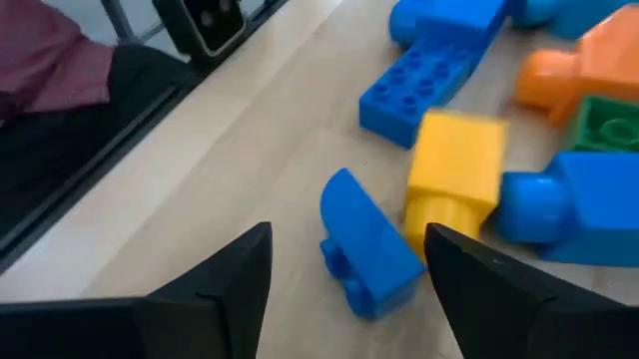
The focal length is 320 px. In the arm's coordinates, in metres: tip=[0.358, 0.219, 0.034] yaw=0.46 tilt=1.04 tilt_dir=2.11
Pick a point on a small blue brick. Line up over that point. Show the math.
Small blue brick: pixel (367, 244)
Where the gripper would land: (352, 235)
Error right in the image ≈ 0.004 m
Error up in the image ≈ -0.004 m
Image right, in the arm's axes = (cos(yaw), sin(yaw)) = (cos(0.46), sin(0.46)) = (0.896, 0.444)
Image up, in the arm's axes = (-sin(yaw), cos(yaw)) = (-0.444, 0.896)
Move = error right · image right + error up · image up = 0.004 · (0.896, 0.444) + (-0.004) · (-0.444, 0.896) = (0.005, -0.002) m
New position = tip + move = (0.358, 0.219) + (0.005, -0.002) = (0.363, 0.217) m
Length of the move = √(0.005² + (-0.002)²) = 0.005 m
Lined up before moving (within 0.02 m)? 0.005 < 0.02, so yes
